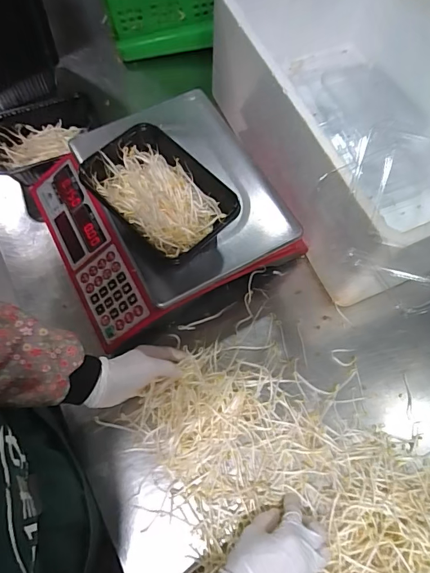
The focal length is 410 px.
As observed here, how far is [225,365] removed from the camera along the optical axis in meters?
0.578

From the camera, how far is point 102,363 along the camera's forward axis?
0.471 meters

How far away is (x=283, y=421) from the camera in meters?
0.543

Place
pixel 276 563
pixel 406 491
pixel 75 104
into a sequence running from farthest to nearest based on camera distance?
1. pixel 75 104
2. pixel 406 491
3. pixel 276 563

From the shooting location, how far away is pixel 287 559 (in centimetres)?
41.8

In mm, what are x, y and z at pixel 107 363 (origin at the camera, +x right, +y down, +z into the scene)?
(-123, 89, 472)

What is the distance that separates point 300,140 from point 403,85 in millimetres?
311

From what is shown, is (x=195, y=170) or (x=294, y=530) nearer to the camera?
(x=294, y=530)

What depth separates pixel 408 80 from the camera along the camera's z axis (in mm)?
695

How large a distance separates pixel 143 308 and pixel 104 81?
51.4cm

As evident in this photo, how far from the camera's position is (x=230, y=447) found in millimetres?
527

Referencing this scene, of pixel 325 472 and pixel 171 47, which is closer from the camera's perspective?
pixel 325 472

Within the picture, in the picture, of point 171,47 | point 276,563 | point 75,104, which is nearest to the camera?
point 276,563

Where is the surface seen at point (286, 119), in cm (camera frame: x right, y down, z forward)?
(9.5, -22.2, 54.7)

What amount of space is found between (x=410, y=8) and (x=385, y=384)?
1.910 feet

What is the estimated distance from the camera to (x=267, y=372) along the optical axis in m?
0.578

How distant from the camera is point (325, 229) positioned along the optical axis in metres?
0.544

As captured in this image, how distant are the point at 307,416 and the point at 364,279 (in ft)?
0.643

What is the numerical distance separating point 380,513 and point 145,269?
0.413 meters

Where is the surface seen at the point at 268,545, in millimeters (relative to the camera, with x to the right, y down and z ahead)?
(55, 267, 424)

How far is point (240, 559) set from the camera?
422 millimetres

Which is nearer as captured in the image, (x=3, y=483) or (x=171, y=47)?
(x=3, y=483)

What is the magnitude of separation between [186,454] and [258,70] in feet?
1.713
